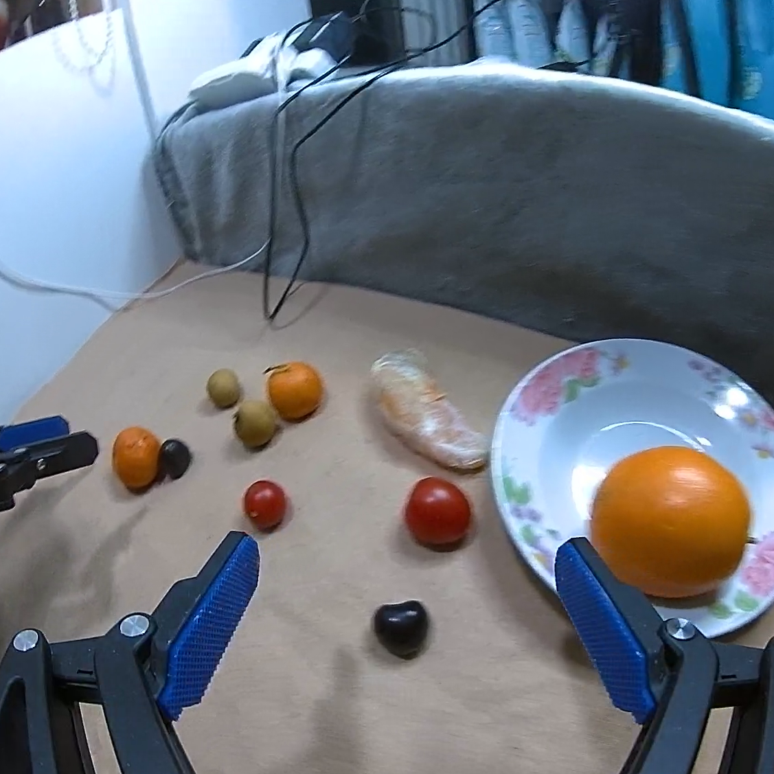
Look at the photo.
- What would you say the width of the tomato near (x=436, y=511) is?
a: 4.3 centimeters
b: 3.1 centimeters
- b
- Determine the physical width of the peeled citrus segment near (x=417, y=412).
a: 0.9 centimeters
b: 1.8 centimeters
c: 3.6 centimeters
- c
- What distance separates the flowered plate near (x=608, y=400) from the camera?
a: 22.8 centimeters
b: 14.2 centimeters
- a
- Need depth of the tomato near (x=436, y=511) from the camera.
a: 18.7 centimeters
b: 9.7 centimeters
- a
- i need the depth for the peeled citrus segment near (x=417, y=412)
a: 57.7 centimeters
b: 36.4 centimeters
c: 22.9 centimeters
- c
